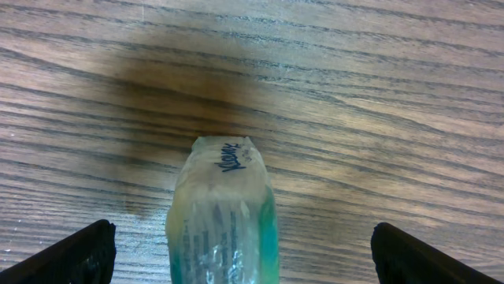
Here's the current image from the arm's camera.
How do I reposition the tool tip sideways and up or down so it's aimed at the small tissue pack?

5mm left, 30mm up

